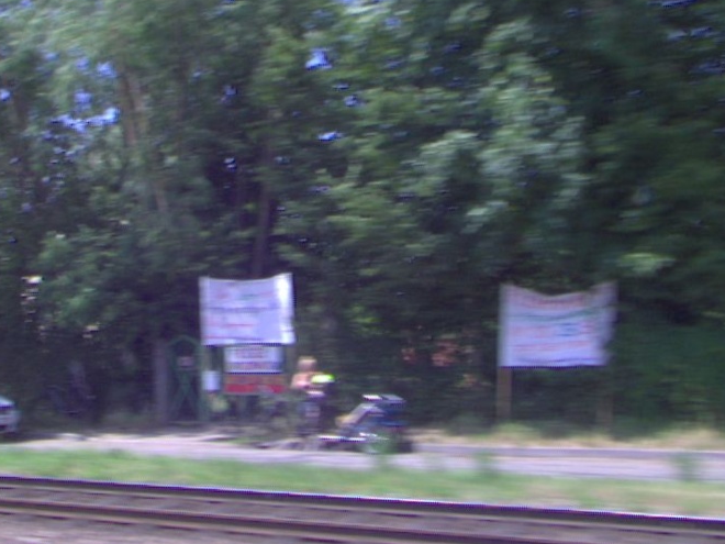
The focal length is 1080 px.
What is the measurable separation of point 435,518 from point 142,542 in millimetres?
2803

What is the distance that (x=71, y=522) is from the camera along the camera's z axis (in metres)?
9.66

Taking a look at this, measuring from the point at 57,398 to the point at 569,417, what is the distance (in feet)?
37.1

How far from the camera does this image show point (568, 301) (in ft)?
62.4

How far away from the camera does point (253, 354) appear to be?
2193 cm

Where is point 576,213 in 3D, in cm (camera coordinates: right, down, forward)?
(331, -85, 1750)

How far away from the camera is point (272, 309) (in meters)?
21.9

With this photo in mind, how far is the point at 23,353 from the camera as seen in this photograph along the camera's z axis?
24.4 m

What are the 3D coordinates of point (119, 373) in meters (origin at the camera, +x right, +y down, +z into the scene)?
(-5.33, 2.13, 23.19)

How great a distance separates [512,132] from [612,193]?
1874 mm

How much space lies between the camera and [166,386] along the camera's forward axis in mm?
22690

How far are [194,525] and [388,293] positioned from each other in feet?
35.3

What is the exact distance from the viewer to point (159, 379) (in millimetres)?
22648

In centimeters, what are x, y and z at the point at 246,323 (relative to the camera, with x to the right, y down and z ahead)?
(-241, 103, 2227)

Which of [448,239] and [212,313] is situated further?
[212,313]

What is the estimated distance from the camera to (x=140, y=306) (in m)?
21.8

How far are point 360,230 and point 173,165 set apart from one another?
279 inches

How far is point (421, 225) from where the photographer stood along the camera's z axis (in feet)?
64.4

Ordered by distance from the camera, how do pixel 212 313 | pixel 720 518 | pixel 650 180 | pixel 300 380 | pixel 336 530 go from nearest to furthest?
pixel 336 530 < pixel 720 518 < pixel 650 180 < pixel 300 380 < pixel 212 313

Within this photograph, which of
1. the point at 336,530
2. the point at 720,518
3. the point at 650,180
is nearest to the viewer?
the point at 336,530

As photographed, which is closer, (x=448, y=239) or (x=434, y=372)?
(x=448, y=239)

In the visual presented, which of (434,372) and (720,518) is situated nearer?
(720,518)

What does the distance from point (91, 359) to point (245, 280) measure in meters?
5.25
